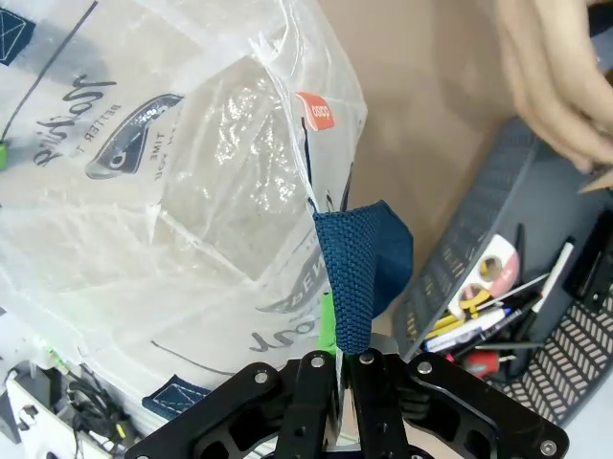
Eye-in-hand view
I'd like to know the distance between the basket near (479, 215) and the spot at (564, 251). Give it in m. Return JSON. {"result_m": 0.171}
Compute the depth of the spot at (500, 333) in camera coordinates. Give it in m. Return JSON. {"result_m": 0.362}
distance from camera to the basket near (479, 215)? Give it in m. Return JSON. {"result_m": 0.272}
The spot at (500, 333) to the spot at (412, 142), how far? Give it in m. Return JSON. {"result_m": 0.250}
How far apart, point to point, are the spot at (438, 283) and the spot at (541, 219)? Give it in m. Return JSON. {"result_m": 0.169}
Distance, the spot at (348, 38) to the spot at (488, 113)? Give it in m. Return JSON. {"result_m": 0.170}
